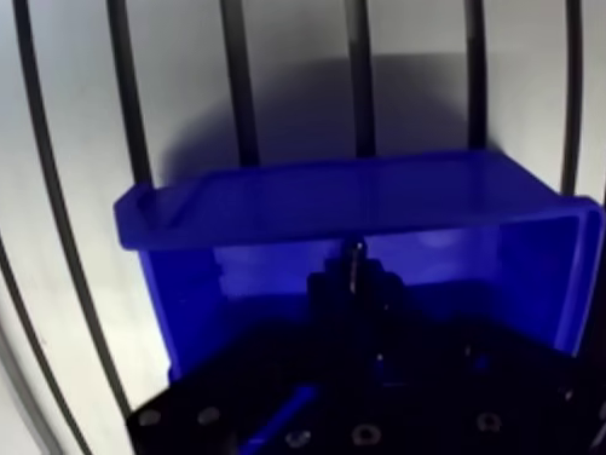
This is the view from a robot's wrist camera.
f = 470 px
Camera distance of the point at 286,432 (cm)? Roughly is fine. About 9 centimetres.
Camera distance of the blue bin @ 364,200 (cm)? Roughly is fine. About 15 centimetres.
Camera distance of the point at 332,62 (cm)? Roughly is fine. About 18 centimetres.
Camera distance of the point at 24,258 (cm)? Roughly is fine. About 22 centimetres.
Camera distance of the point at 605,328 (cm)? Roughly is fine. About 138 centimetres.
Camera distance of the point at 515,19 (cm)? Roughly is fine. About 17 centimetres.
